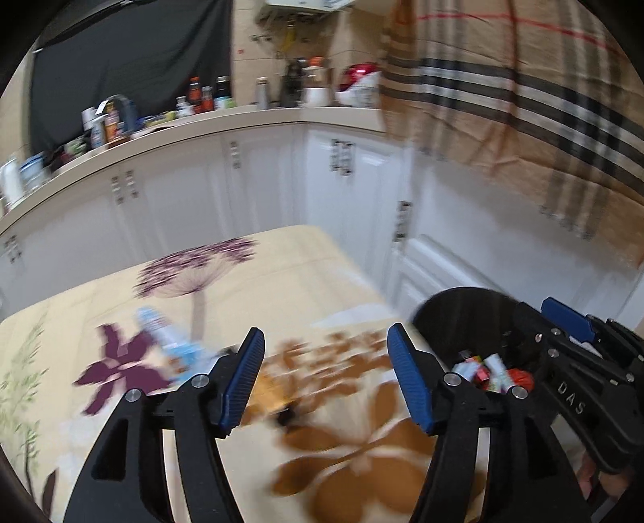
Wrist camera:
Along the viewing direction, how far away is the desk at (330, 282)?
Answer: Estimated at 259 millimeters.
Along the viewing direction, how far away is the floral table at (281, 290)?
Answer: Estimated at 250 millimeters.
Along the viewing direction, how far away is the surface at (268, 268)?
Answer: Estimated at 278 millimeters.
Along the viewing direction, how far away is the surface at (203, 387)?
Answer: Estimated at 69 millimeters.
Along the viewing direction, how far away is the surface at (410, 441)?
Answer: Estimated at 130 millimeters.
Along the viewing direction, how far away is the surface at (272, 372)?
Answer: Estimated at 176 millimeters.
